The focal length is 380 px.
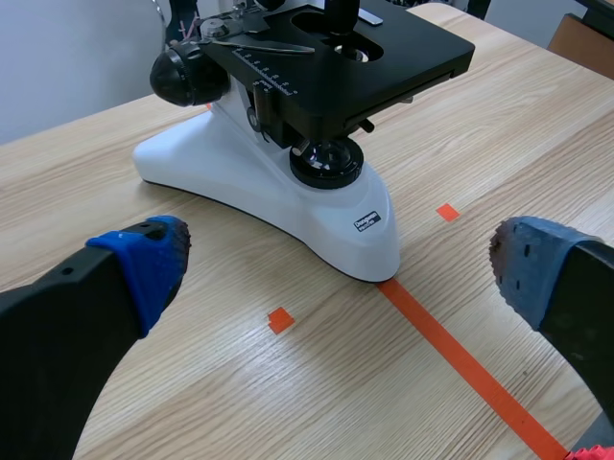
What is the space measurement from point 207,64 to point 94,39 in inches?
48.19

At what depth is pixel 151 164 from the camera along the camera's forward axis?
384mm

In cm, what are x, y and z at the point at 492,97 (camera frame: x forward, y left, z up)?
(54.3, -26.4, 20.3)

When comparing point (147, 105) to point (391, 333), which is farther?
point (147, 105)

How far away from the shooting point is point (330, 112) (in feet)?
0.66

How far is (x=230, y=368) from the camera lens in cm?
29.8

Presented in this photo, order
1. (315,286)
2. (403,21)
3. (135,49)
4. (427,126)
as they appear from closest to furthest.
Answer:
(403,21) < (315,286) < (427,126) < (135,49)

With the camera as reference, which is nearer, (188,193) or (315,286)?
(315,286)

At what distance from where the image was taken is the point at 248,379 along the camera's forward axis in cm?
29.4

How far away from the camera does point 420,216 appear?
0.40m

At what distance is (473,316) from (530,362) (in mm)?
55

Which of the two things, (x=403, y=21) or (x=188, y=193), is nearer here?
(x=403, y=21)

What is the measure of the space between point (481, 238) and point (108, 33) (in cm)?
138.8

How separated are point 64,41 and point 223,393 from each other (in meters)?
1.35

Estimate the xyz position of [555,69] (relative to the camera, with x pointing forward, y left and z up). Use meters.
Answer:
(0.595, -0.391, 0.267)

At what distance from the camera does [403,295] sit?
34.2 cm

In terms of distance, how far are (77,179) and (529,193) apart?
1.676ft

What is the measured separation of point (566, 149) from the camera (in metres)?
0.47

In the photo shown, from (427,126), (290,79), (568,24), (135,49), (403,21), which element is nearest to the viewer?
(290,79)

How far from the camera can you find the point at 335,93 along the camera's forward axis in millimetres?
210

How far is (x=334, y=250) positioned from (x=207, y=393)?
0.15 metres

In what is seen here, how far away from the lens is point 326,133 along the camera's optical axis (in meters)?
0.21

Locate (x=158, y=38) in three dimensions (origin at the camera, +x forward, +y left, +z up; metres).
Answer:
(1.365, 0.554, 0.725)
